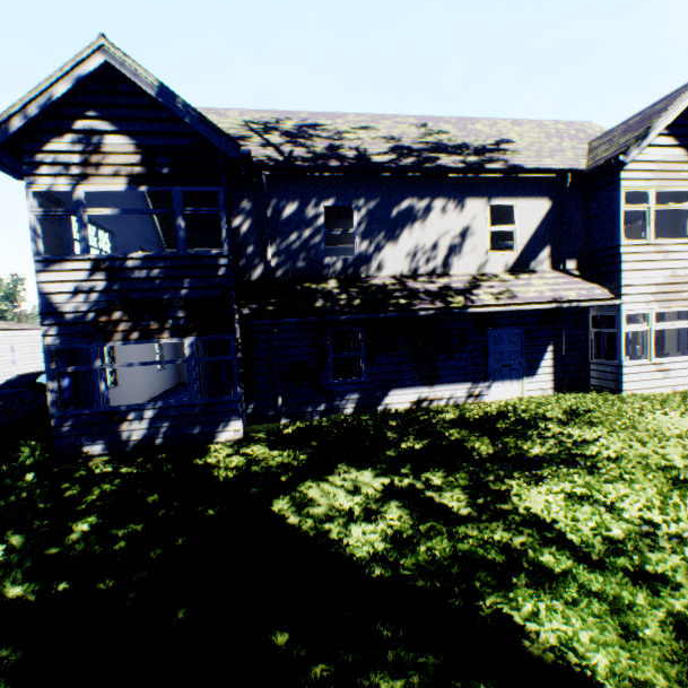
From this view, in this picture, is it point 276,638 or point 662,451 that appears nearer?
point 276,638

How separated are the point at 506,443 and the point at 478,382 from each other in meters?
3.36

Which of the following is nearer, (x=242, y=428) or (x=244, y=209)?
(x=242, y=428)

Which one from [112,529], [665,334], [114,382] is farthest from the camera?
[665,334]

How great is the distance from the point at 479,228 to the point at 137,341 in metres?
9.83

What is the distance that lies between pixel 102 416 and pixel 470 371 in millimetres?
9888

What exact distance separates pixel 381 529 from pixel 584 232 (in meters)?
11.3

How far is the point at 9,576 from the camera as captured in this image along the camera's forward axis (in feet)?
14.0

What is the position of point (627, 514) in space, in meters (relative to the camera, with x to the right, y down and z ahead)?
(4.22, 2.54, 5.38)

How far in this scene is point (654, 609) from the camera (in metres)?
3.78

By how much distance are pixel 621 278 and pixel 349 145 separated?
9051mm

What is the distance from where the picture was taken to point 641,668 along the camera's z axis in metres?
3.22

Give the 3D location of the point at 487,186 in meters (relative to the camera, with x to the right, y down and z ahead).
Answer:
(4.30, -4.71, 10.88)

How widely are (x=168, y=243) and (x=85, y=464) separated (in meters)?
13.5

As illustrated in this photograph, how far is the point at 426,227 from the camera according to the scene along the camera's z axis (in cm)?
1062

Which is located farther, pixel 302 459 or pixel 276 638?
pixel 302 459

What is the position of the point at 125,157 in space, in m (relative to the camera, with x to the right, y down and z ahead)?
(-4.93, -4.21, 8.18)

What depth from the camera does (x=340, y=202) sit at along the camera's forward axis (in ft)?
33.3

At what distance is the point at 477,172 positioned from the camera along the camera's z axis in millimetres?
10376

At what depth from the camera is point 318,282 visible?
9.96 m

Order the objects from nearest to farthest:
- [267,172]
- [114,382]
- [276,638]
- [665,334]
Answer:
1. [276,638]
2. [267,172]
3. [114,382]
4. [665,334]

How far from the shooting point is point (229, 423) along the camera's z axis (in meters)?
8.84

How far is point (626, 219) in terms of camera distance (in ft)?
48.8
